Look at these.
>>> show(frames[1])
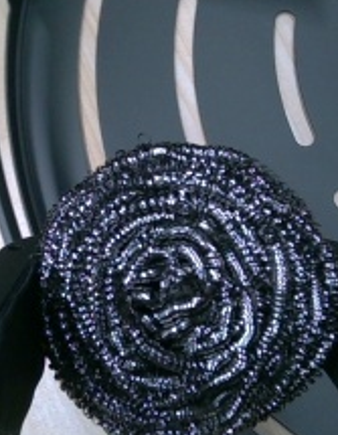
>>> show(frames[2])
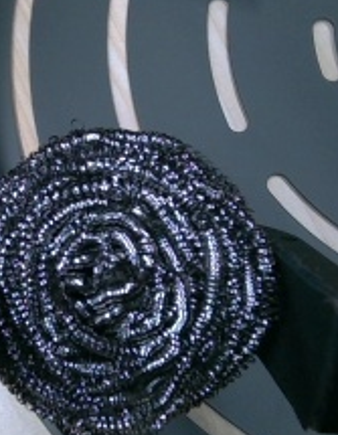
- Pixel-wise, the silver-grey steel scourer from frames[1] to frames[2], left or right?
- left
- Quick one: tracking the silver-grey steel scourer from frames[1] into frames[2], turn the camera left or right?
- left
